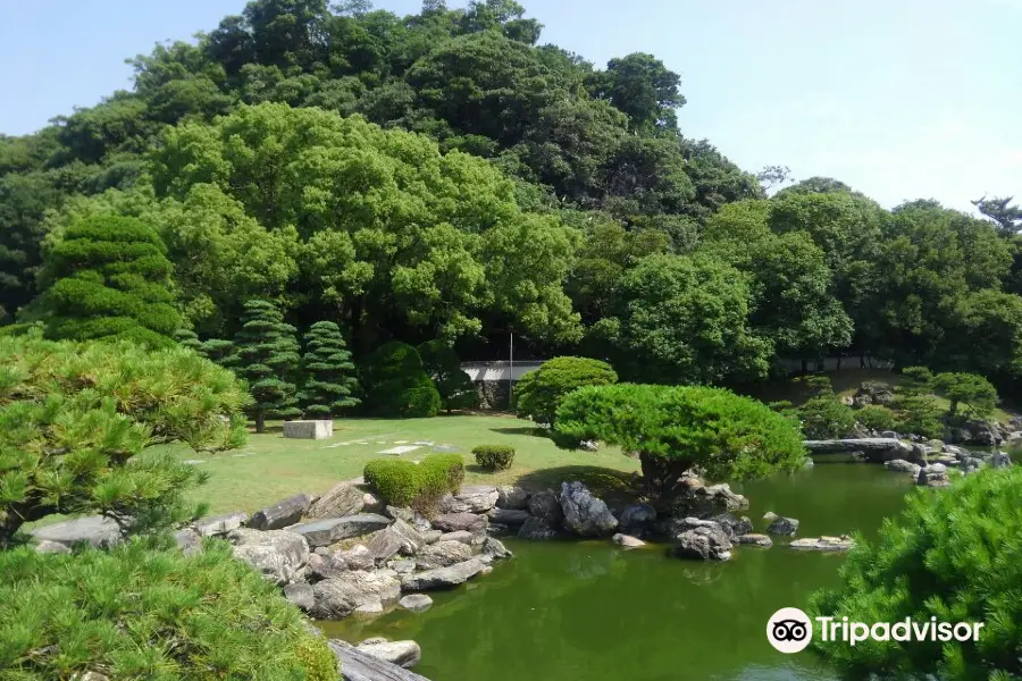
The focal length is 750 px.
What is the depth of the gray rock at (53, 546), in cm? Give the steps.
Opposite edges: (35, 548), (70, 549)
Physical span ≈ 34.9 cm
Apparent span = √((70 − 35)² + (549 − 548)²) = 35 px
Distance = focal length × physical span / apparent span = 750 × 34.9 / 35 = 747.9 cm
